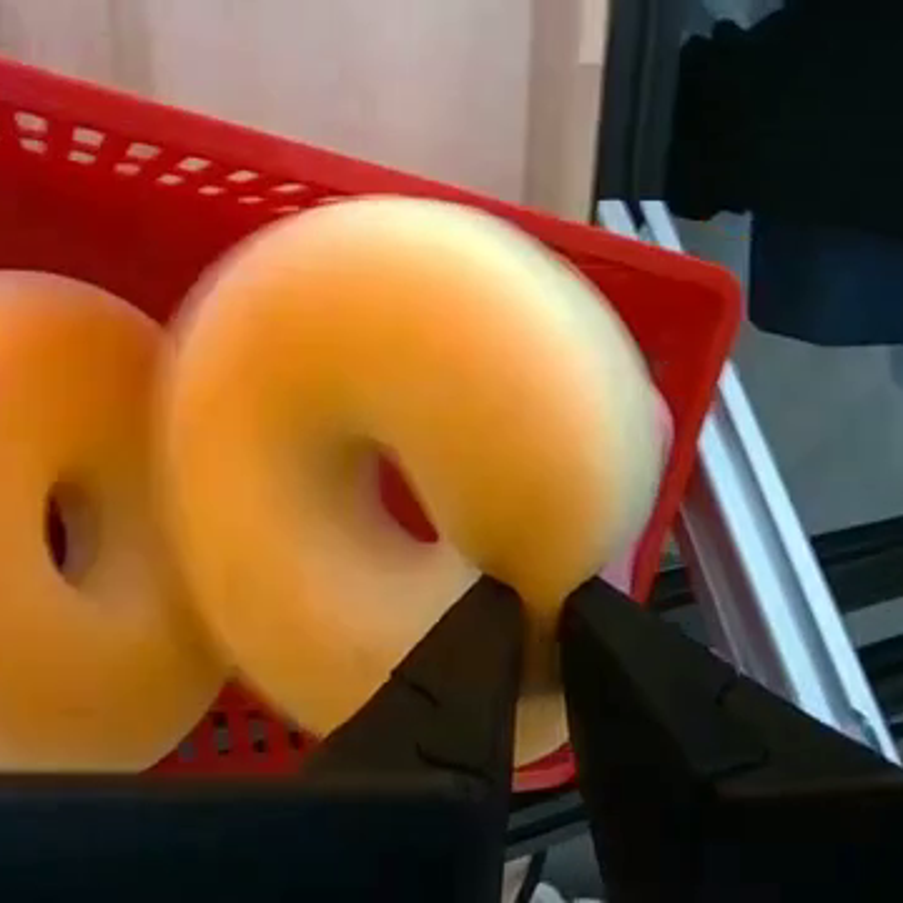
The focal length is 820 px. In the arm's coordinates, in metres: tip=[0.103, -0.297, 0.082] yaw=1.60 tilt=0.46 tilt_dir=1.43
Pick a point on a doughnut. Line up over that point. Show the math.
Doughnut: at (412, 465)
Going straight down, the gripper lands at: (442, 503)
Offset right in the picture ~ -0.014 m
Offset up in the picture ~ 0.019 m
Picture right, in the arm's axes = (cos(yaw), sin(yaw)) = (cos(1.60), sin(1.60)) = (-0.029, 1.000)
Picture up, in the arm's axes = (-sin(yaw), cos(yaw)) = (-1.000, -0.029)
Move = offset right * picture right + offset up * picture up = -0.014 * (-0.029, 1.000) + 0.019 * (-1.000, -0.029) = (-0.019, -0.015) m
New position = tip + move = (0.103, -0.297) + (-0.019, -0.015) = (0.084, -0.312) m
Distance to move = sqrt((-0.019)**2 + (-0.015)**2) = 0.024 m
Lined up before moving (within 0.02 m)? 0.024 >= 0.02, so no
